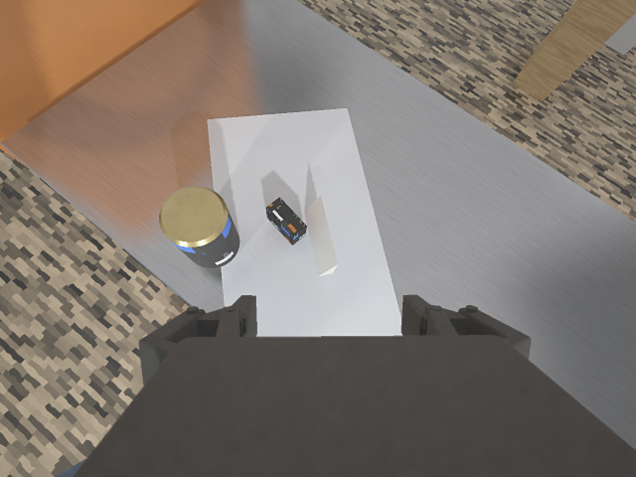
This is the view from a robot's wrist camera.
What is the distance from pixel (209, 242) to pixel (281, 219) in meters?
Around 0.116 meters

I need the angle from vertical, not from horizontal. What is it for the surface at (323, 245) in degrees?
Around 21 deg

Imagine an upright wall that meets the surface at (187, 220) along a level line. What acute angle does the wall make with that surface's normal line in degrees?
Around 0 deg

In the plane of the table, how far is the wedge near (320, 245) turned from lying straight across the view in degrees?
Around 78 deg

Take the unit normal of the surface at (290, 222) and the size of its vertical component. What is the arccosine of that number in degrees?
Around 0 deg

